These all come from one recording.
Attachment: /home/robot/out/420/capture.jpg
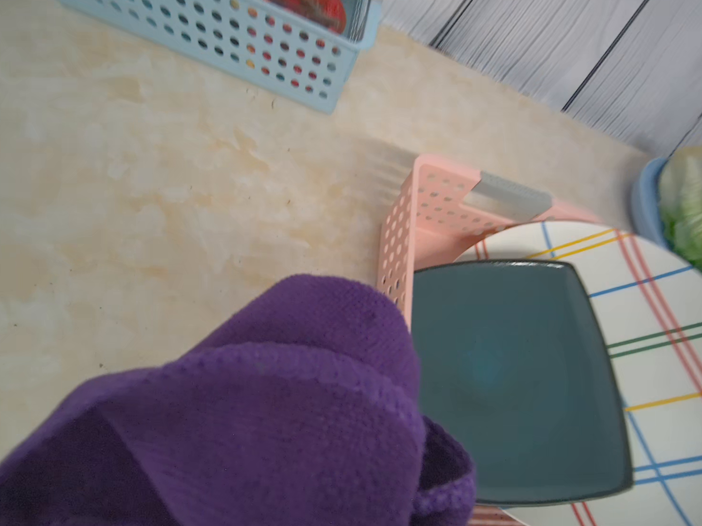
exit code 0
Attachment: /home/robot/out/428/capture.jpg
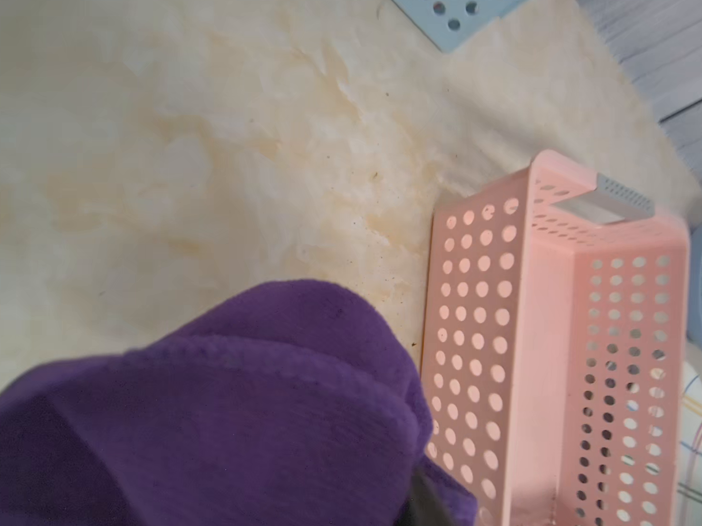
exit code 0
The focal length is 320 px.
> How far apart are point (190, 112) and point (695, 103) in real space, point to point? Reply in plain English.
Measured point to point, point (190, 112) and point (695, 103) are 57.3 cm apart.
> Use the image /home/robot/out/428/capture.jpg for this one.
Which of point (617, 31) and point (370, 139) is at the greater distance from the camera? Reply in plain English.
Of point (617, 31) and point (370, 139), the one sitting further away is point (617, 31).
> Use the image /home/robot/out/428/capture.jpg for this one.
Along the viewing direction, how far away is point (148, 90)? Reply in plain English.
The camera sees point (148, 90) at a depth of 15.8 cm.
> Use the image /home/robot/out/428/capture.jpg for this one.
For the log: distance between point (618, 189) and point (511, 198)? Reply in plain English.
A string stretched from point (618, 189) to point (511, 198) would measure 8.2 cm.
